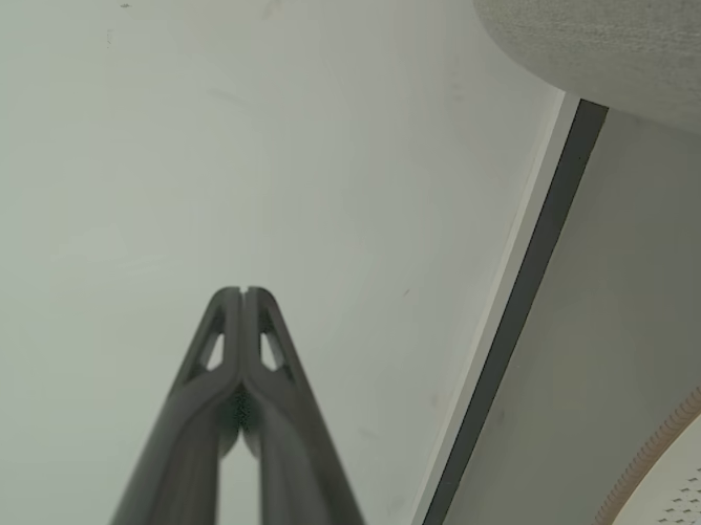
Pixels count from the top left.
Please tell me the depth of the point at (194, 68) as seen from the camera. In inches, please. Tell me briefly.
Approximately 22.3 inches.
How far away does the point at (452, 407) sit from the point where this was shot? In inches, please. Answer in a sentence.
The depth is 34.0 inches.
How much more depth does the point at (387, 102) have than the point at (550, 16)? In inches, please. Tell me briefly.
by 13.3 inches
